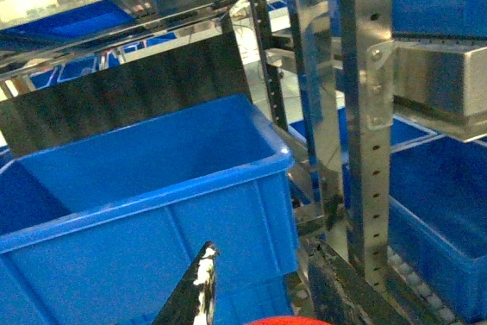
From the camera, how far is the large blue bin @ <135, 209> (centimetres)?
That's 36.1 centimetres.
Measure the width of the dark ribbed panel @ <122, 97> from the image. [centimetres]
It's about 10.8 centimetres across.
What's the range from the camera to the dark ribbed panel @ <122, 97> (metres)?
0.664 metres or so.
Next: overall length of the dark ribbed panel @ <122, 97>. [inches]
I'd put the dark ribbed panel @ <122, 97> at 18.7 inches.
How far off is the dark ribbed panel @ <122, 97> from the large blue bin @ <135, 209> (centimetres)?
About 37.1 centimetres.
